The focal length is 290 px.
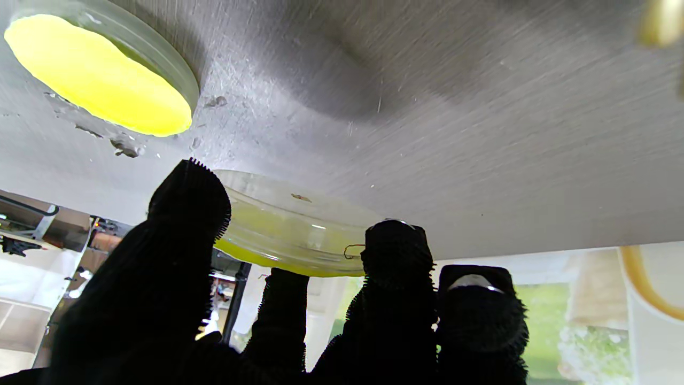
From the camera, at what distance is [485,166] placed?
0.678 feet

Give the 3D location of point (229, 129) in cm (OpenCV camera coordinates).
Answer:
(-8.2, -5.9, 22.8)

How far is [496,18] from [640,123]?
0.331 ft

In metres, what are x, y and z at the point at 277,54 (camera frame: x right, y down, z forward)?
(-0.029, -0.076, 0.148)

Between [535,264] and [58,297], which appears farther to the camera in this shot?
[58,297]

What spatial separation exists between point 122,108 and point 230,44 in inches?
3.63

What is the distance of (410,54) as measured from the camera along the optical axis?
0.434 feet

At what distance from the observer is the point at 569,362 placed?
11.15 inches

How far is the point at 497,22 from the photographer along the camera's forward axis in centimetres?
11.1

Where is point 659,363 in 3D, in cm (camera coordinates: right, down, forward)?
(27.1, 13.2, 23.6)

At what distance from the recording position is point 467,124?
0.555 feet

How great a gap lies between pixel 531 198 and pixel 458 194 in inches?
2.17

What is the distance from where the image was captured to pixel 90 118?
0.25 meters

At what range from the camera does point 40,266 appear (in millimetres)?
2412

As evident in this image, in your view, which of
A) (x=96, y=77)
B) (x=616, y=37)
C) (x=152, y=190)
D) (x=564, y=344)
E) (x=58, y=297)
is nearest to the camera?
(x=616, y=37)

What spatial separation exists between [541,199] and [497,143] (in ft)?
0.30

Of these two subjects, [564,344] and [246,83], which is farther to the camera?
[564,344]

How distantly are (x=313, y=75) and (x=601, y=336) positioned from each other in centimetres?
34.9

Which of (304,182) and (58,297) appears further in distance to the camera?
(58,297)

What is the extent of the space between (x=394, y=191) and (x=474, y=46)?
163mm

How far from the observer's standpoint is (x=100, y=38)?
133 mm

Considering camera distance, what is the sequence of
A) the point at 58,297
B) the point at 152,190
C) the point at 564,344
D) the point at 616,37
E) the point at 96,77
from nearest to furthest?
1. the point at 616,37
2. the point at 96,77
3. the point at 564,344
4. the point at 152,190
5. the point at 58,297

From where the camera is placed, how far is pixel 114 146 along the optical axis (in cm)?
28.5
